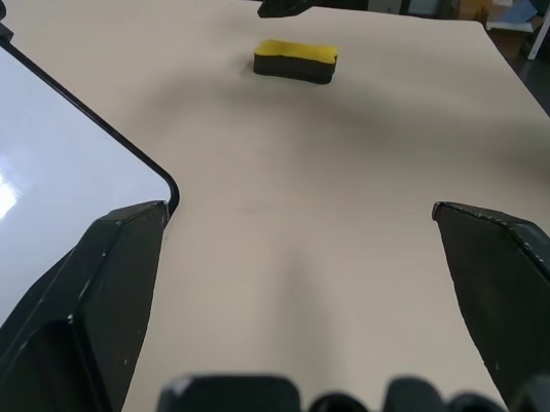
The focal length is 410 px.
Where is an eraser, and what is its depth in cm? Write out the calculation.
Position in the image: (295, 58)
Edges: (254, 56), (334, 66)
Size in the image = √((334 - 254)² + (66 - 56)²) = 81 px
Actual size ≈ 7.2 cm
Depth = focal length · actual size / size in the image = 410 · 7.2 / 81 = 36.4 cm
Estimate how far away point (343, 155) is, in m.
0.288
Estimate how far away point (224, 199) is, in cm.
24.4
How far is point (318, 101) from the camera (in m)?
0.349
